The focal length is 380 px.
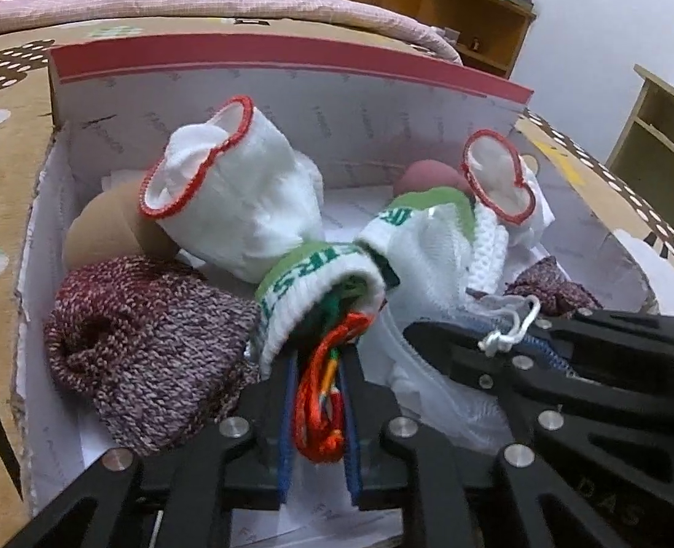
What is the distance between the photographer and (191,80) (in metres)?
0.14

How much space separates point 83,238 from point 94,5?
2.731 ft

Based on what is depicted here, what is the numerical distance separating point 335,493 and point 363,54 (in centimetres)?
18.7

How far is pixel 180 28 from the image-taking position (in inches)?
20.84

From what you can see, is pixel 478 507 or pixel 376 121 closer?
pixel 478 507

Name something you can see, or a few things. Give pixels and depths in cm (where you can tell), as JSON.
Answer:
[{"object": "red multicoloured cord", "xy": [322, 408]}, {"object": "grey shoe box", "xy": [266, 58], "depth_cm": 14.5}, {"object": "green-and-white sock", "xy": [322, 278], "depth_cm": 10.6}]

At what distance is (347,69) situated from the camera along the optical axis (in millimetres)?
165

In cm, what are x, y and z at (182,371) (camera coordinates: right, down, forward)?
(-3.9, 2.5, 8.8)

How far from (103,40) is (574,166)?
1.786 feet

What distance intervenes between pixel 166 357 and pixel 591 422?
0.11 metres

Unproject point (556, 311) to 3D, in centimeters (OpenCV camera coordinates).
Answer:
(10.2, 1.8, 15.3)

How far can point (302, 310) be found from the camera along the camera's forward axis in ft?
0.34

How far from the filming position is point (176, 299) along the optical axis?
10.2cm

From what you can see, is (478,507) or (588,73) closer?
(478,507)

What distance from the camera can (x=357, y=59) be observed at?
0.534 feet

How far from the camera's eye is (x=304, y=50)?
149 mm

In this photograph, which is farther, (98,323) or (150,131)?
(150,131)

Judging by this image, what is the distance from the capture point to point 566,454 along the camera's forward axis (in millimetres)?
70
